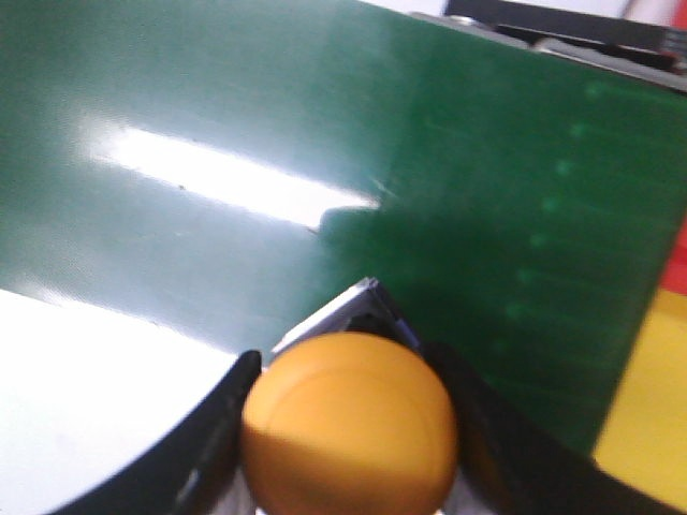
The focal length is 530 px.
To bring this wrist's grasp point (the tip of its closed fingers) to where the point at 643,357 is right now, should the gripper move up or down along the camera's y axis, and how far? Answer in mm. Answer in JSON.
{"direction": "down", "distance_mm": 24}

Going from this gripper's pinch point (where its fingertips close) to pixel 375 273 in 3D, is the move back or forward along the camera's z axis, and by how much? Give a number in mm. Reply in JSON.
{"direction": "forward", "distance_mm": 86}

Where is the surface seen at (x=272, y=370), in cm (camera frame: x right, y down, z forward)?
(-1.2, 2.2, 9.3)

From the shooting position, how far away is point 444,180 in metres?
0.199

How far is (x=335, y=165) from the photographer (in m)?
0.201

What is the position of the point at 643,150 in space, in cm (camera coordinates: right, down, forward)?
(11.1, -3.4, 19.5)

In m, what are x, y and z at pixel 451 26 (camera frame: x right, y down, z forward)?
(0.041, -0.080, 0.196)

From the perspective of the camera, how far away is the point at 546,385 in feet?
0.660

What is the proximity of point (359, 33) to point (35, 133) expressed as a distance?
0.130 metres

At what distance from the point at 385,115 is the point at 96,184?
0.115 meters

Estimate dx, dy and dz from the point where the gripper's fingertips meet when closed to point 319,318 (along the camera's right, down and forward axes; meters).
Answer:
(-0.009, -0.012, 0.028)

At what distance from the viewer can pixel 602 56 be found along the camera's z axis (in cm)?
19.4

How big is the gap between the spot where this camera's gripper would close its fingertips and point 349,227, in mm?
94

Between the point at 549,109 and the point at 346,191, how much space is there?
80 mm

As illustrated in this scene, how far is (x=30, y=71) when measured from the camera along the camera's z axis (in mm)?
205

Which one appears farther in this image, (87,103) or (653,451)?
(653,451)

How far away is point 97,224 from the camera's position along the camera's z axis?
8.14 inches

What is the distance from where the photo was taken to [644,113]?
0.194 metres

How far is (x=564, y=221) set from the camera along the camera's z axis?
198 mm

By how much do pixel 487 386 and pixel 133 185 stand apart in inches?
6.35

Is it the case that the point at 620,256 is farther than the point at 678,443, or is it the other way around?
the point at 678,443

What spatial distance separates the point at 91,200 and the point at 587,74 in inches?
7.56

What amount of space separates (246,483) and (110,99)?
16.7 cm

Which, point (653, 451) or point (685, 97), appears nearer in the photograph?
point (685, 97)

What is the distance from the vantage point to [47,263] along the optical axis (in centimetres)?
20.9
